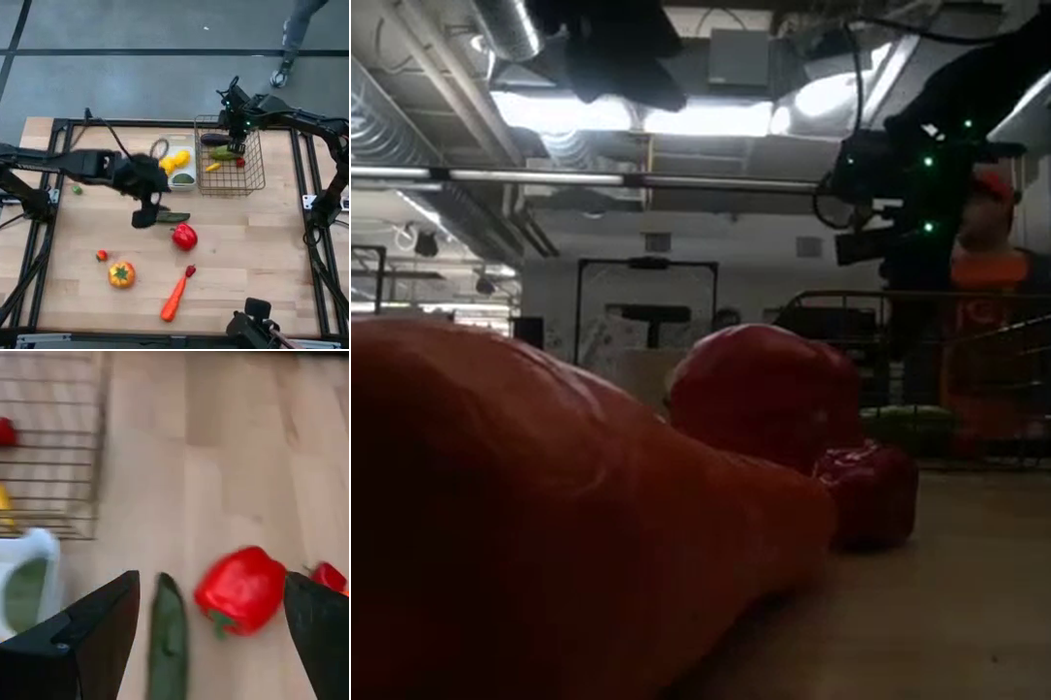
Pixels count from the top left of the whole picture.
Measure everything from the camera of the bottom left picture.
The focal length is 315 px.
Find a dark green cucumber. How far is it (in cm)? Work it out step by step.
Location: (167, 636)
Endpoints: (150, 636), (188, 637)
Apparent span = √((188 - 150)² + (637 - 636)²) = 38 px
Physical span ≈ 3.6 cm
Distance from the camera = focal length · physical span / apparent span = 315 · 3.6 / 38 = 29.8 cm
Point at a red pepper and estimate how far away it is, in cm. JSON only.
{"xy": [242, 586], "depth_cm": 27.3}
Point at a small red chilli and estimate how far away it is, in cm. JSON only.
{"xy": [327, 576], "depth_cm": 33.0}
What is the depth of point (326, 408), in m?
0.473
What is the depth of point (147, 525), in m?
0.368
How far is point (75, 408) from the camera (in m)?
0.434
